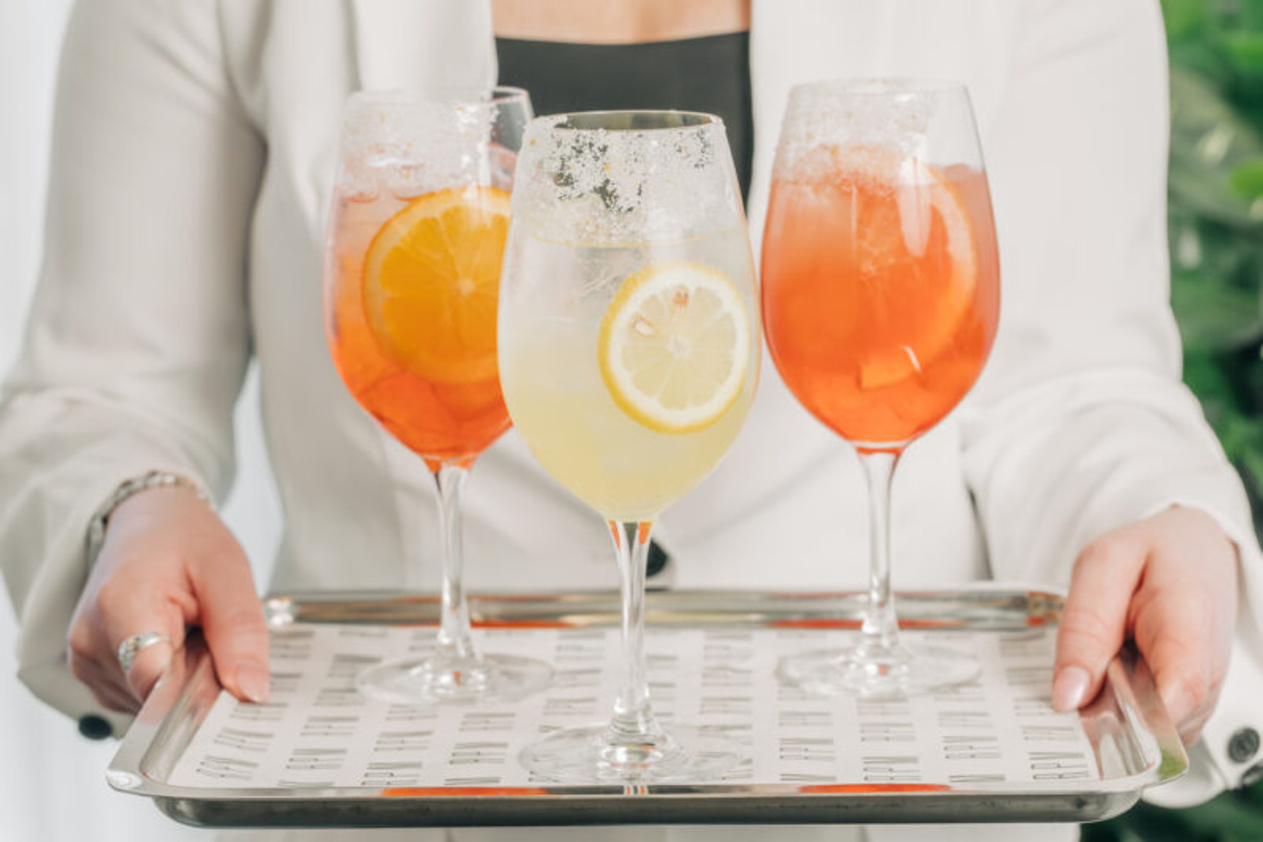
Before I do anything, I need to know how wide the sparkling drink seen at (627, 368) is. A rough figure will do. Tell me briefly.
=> Best guess: 8 cm.
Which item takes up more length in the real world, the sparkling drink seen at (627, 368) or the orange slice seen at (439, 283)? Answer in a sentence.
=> The sparkling drink is bigger.
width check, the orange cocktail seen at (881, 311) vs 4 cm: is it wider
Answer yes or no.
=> Yes.
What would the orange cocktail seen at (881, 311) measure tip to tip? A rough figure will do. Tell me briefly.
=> About 22 cm, I think.
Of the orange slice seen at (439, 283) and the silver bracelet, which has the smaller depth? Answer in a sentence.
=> That would be the orange slice.
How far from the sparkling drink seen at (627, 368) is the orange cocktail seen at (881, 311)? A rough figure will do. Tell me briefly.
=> approx 14 cm
